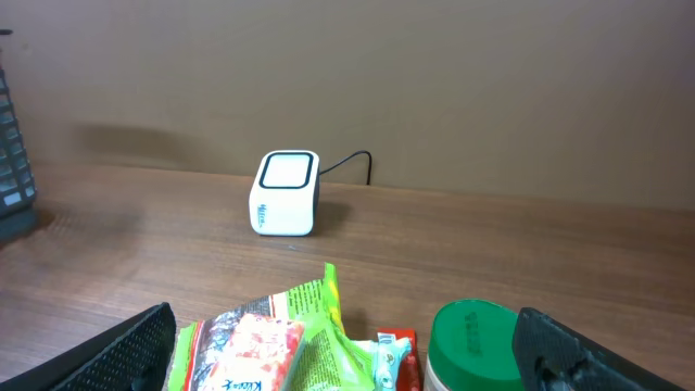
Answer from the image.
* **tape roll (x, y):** no tape roll visible
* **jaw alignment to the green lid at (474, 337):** 8.1 cm right; 10.3 cm down
